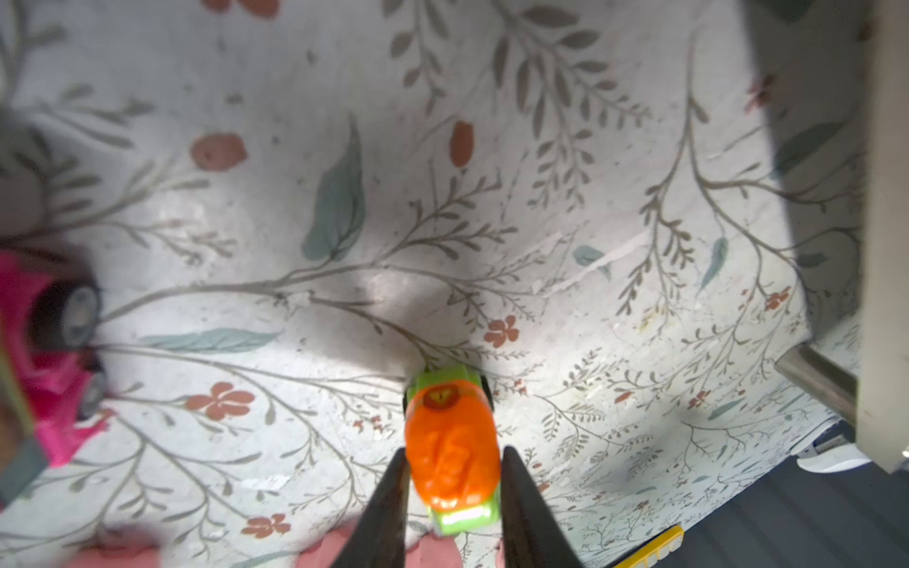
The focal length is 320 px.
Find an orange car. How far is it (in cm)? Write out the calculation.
Position in the image: (450, 430)
Edges: (406, 457), (497, 443)
Apparent size = √((497 − 406)² + (457 − 443)²) = 92 px
Actual size ≈ 2.7 cm
Depth = focal length × actual size ÷ apparent size = 320 × 2.7 ÷ 92 = 9.4 cm
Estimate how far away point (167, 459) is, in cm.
9.7
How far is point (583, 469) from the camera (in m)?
0.21
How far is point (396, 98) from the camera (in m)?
0.07
